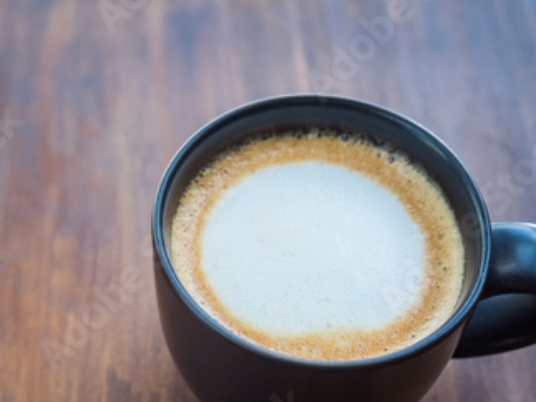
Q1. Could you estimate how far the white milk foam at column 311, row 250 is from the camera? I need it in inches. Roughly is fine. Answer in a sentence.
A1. In camera coordinates, the white milk foam at column 311, row 250 has a depth of 15 inches.

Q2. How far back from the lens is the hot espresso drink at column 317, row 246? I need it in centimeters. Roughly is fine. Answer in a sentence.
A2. The hot espresso drink at column 317, row 246 is at a depth of 39 centimeters.

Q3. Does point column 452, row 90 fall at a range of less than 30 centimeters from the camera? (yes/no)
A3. no

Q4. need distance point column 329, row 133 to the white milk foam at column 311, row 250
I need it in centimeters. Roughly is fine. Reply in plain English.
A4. Straight-line distance, point column 329, row 133 to the white milk foam at column 311, row 250: 4 centimeters.

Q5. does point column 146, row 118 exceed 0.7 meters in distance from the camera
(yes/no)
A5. no

